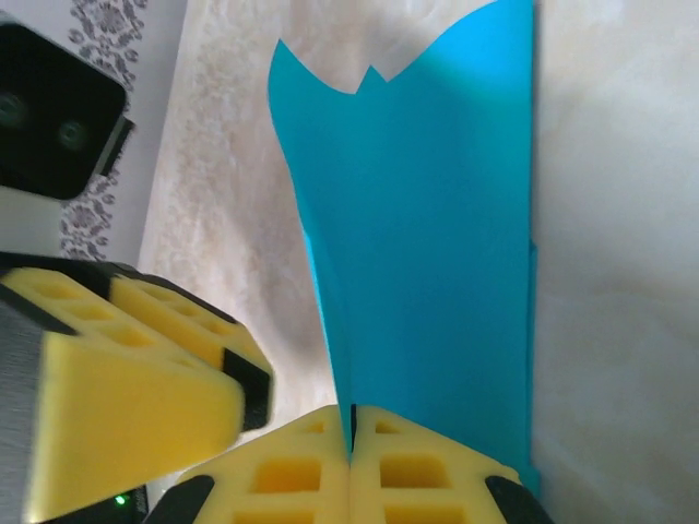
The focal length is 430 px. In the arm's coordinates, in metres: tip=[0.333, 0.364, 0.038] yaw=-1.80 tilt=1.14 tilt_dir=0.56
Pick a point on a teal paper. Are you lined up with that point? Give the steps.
Teal paper: at (411, 166)
Where the gripper would land if lowered straight down: (426, 422)
Offset right in the picture ≈ 0.002 m
Offset up in the picture ≈ 0.067 m
Picture right, in the arm's axes = (cos(yaw), sin(yaw)) = (cos(-1.80), sin(-1.80)) = (-0.227, -0.974)
Picture up, in the arm's axes = (-sin(yaw), cos(yaw)) = (0.974, -0.227)
Move = offset right × picture right + offset up × picture up = 0.002 × (-0.227, -0.974) + 0.067 × (0.974, -0.227) = (0.065, -0.017) m
Target = tip + move = (0.333, 0.364) + (0.065, -0.017) = (0.398, 0.347) m
Length of the move = √(0.065² + (-0.017)²) = 0.067 m
Lined up (within 0.02 m)? 0.067 ≥ 0.02, so no
